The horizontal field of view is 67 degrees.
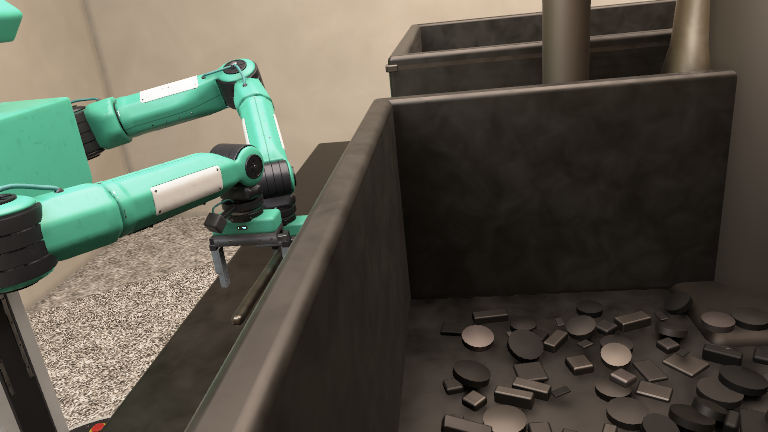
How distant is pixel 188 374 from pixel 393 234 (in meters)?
0.436

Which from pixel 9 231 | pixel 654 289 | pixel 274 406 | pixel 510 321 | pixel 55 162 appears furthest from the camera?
pixel 55 162

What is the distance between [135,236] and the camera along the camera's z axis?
384.3 centimetres

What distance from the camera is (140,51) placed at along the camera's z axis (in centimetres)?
370.1

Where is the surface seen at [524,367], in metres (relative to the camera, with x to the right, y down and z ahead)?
(0.198, 0.213, 0.825)

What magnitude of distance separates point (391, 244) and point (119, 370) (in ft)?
6.686

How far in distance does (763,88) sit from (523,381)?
53.7cm

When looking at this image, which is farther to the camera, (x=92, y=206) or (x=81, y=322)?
(x=81, y=322)

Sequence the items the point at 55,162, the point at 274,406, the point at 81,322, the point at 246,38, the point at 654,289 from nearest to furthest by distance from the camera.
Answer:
the point at 274,406, the point at 654,289, the point at 55,162, the point at 81,322, the point at 246,38

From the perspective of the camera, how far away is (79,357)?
2520 millimetres

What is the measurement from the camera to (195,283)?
308.9 cm

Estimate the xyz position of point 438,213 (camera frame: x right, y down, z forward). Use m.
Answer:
(0.091, -0.004, 0.976)

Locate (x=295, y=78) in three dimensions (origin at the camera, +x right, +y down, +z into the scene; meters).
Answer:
(-0.556, -0.863, 3.677)

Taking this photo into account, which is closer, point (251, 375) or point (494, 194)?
point (251, 375)

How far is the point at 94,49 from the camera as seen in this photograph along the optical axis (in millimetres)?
3705

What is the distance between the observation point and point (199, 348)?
40.76 inches

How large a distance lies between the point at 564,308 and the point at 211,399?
80.9 cm

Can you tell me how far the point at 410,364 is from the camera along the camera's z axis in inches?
34.25

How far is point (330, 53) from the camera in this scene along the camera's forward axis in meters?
3.602

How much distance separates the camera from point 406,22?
11.470ft

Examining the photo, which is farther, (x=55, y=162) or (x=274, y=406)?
(x=55, y=162)

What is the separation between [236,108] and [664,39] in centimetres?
88.9

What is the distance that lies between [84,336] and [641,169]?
2.582 metres
